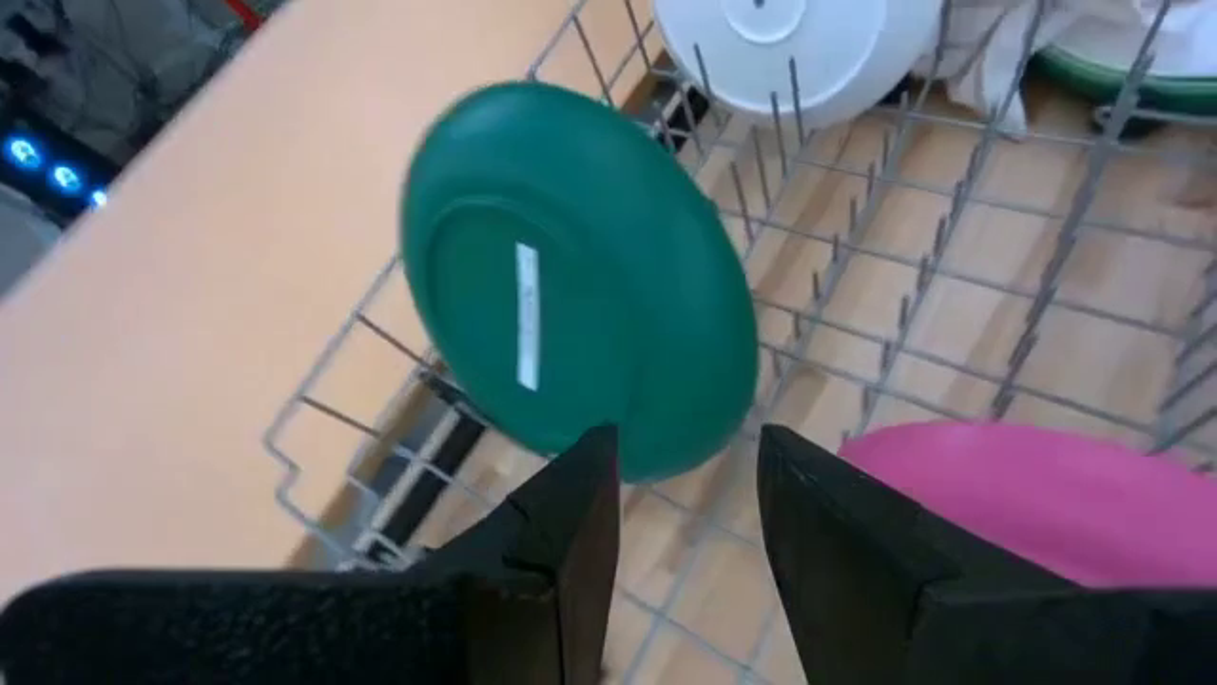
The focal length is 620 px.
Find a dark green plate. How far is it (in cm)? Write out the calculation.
Position in the image: (577, 274)
Edge pixels: (439, 120), (715, 449)
Span in the image = √((715 - 439)² + (449 - 120)²) = 429 px
Real span ≈ 22.3 cm
Depth = focal length × real span / span in the image = 620 × 22.3 / 429 = 32.2 cm
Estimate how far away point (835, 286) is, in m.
0.483
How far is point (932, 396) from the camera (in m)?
0.427
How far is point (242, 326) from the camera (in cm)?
69.4
